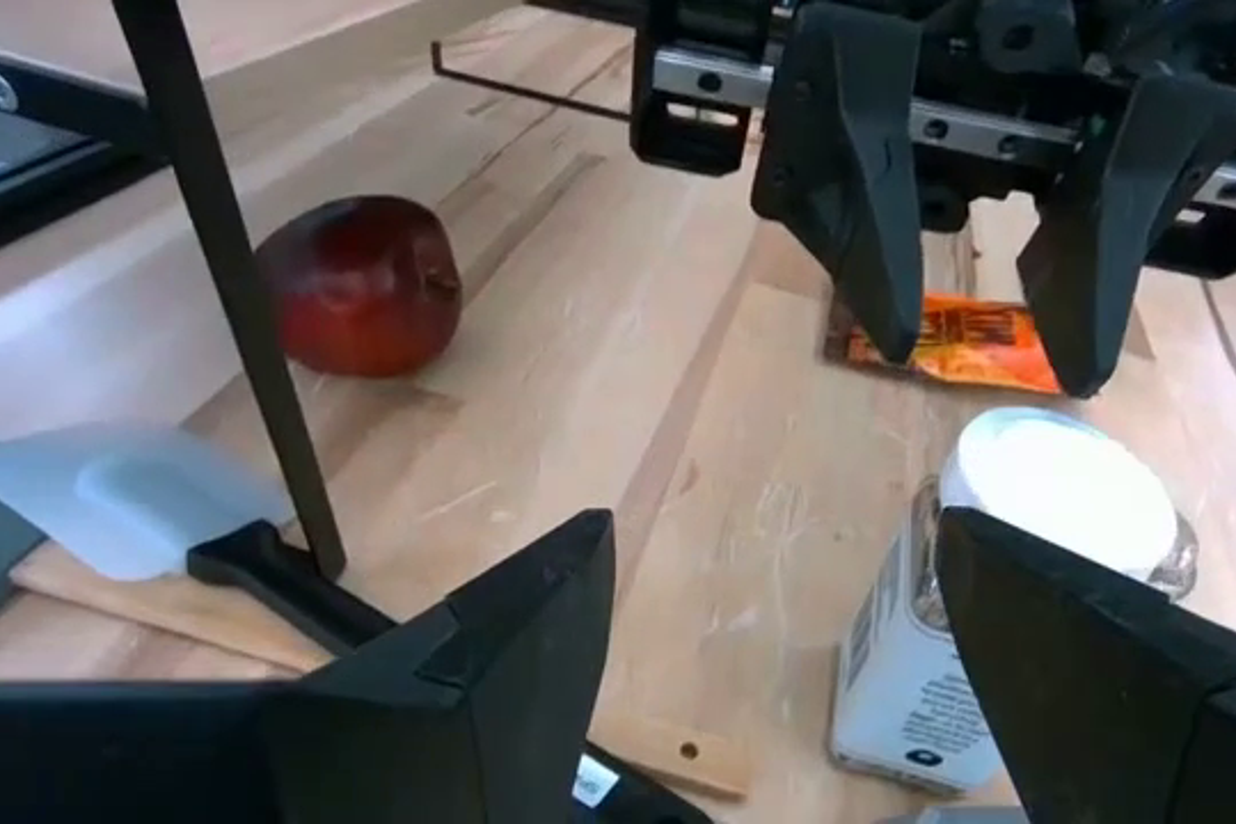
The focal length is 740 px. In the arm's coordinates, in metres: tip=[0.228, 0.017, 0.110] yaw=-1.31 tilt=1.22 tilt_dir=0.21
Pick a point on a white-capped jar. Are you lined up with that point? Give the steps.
White-capped jar: at (1058, 486)
Spot straight below the gripper: below the image
Error right in the image: about 0.066 m
Error up in the image: about 0.034 m
Image right, in the arm's axes = (cos(yaw), sin(yaw)) = (cos(-1.31), sin(-1.31)) = (0.258, -0.966)
Image up, in the arm's axes = (-sin(yaw), cos(yaw)) = (0.966, 0.258)
Move = error right * image right + error up * image up = 0.066 * (0.258, -0.966) + 0.034 * (0.966, 0.258) = (0.050, -0.055) m
Target = tip + move = (0.228, 0.017) + (0.050, -0.055) = (0.278, -0.038) m
Length of the move = sqrt(0.050^2 + (-0.055)^2) = 0.074 m
Lined up (within 0.02 m)? 0.074 >= 0.02, so no
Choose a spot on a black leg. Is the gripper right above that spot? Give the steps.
Black leg: at (243, 298)
Spot straight below the gripper: below the image
Error right in the image: about -0.106 m
Error up in the image: about 0.067 m
Image right, in the arm's axes = (cos(yaw), sin(yaw)) = (cos(-1.31), sin(-1.31)) = (0.258, -0.966)
Image up, in the arm's axes = (-sin(yaw), cos(yaw)) = (0.966, 0.258)
Move = error right * image right + error up * image up = -0.106 * (0.258, -0.966) + 0.067 * (0.966, 0.258) = (0.037, 0.120) m
Target = tip + move = (0.228, 0.017) + (0.037, 0.120) = (0.265, 0.137) m
Length of the move = sqrt(0.037^2 + 0.120^2) = 0.126 m
Lined up (within 0.02 m)? 0.126 >= 0.02, so no
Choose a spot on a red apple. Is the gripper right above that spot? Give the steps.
Red apple: at (367, 289)
Spot straight below the gripper: below the image
Error right in the image: about -0.118 m
Error up in the image: about 0.157 m
Image right, in the arm's axes = (cos(yaw), sin(yaw)) = (cos(-1.31), sin(-1.31)) = (0.258, -0.966)
Image up, in the arm's axes = (-sin(yaw), cos(yaw)) = (0.966, 0.258)
Move = error right * image right + error up * image up = -0.118 * (0.258, -0.966) + 0.157 * (0.966, 0.258) = (0.121, 0.154) m
Target = tip + move = (0.228, 0.017) + (0.121, 0.154) = (0.349, 0.171) m
Length of the move = sqrt(0.121^2 + 0.154^2) = 0.196 m
Lined up (within 0.02 m)? 0.196 >= 0.02, so no
